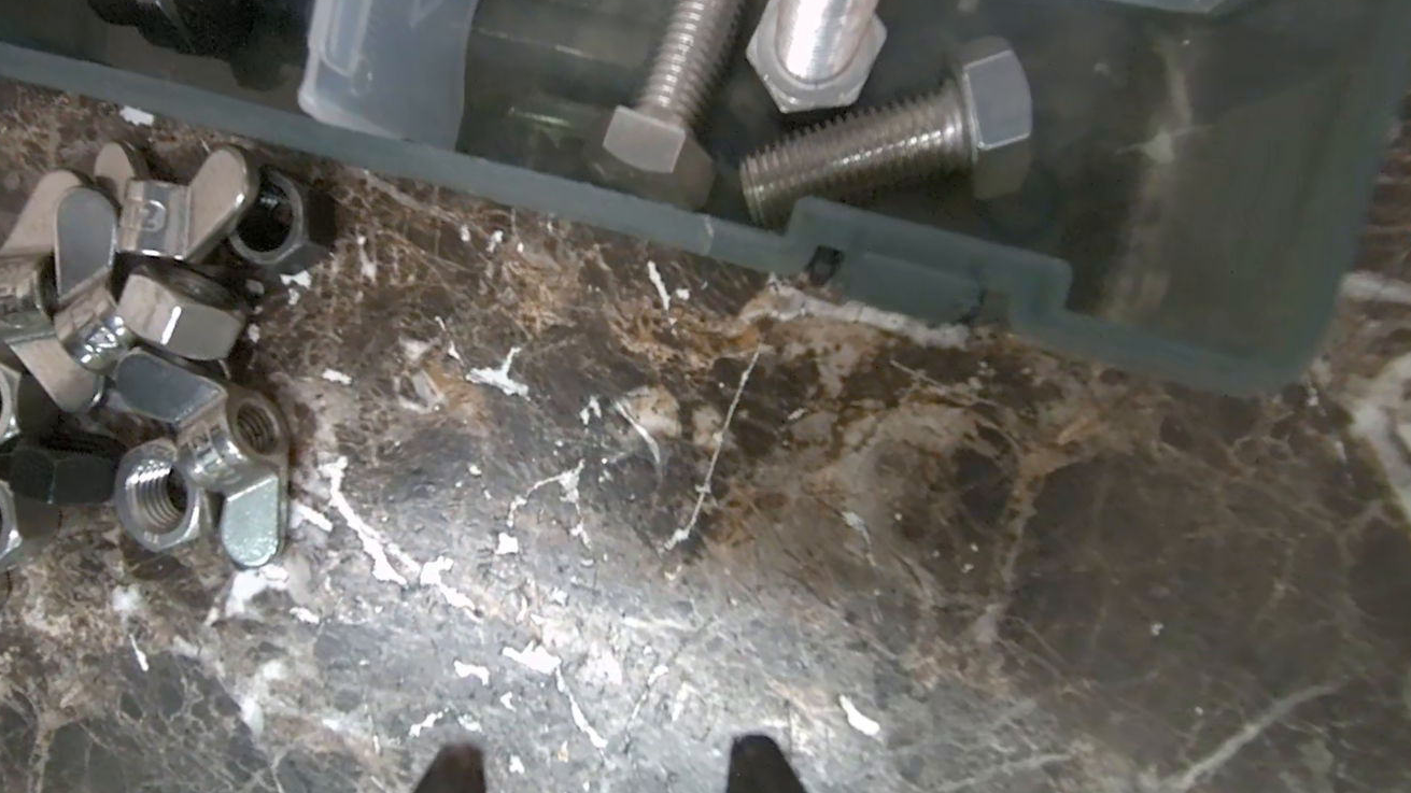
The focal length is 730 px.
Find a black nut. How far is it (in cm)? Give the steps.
Pixel: (282, 235)
Edge pixels: (267, 271), (306, 184)
Span in the image = √((306 − 267)² + (271 − 184)²) = 95 px
Physical span ≈ 2.1 cm
Distance from the camera = focal length × physical span ÷ span in the image = 730 × 2.1 ÷ 95 = 16.1 cm
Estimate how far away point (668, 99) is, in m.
0.141
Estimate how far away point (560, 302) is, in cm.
16.7
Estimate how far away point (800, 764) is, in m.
0.161
